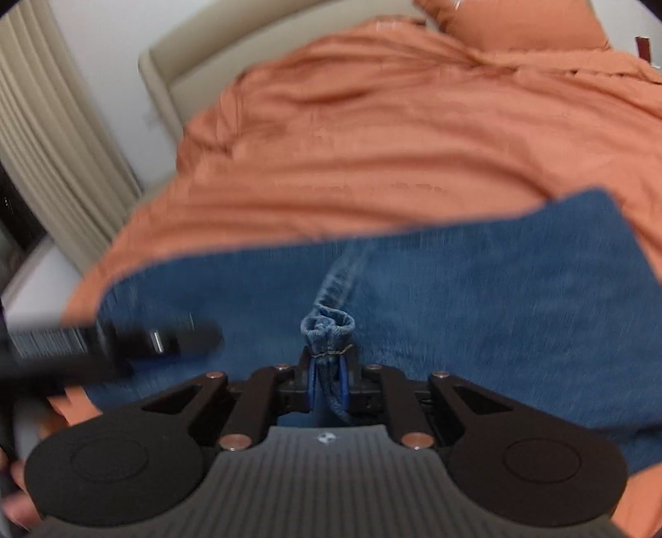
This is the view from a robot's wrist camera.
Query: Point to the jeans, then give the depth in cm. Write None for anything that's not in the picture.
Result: <476, 298>, 20 centimetres
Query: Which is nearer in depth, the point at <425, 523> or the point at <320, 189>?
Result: point at <425, 523>
